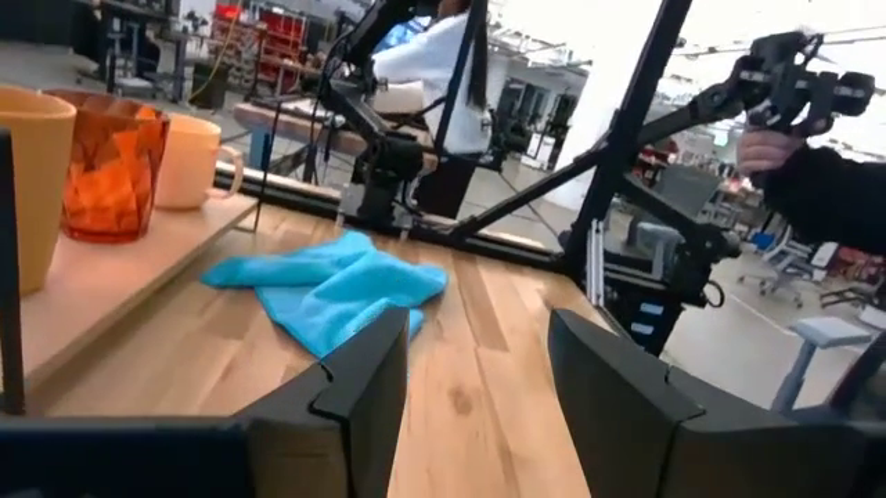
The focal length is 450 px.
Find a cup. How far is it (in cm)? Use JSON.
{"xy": [121, 129], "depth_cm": 35.5}
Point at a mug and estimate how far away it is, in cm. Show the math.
Location: (191, 152)
Opposite edges: (194, 208), (211, 124)
Size in pixels = sqrt((211 - 194)^2 + (208 - 124)^2) = 86 px
Real size ≈ 9.6 cm
Distance = focal length * real size / size in pixels = 450 * 9.6 / 86 = 50.2 cm
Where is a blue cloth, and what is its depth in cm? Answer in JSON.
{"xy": [327, 285], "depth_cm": 47.3}
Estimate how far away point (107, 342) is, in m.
0.341
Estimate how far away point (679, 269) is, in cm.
87.0
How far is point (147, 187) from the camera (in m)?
0.395
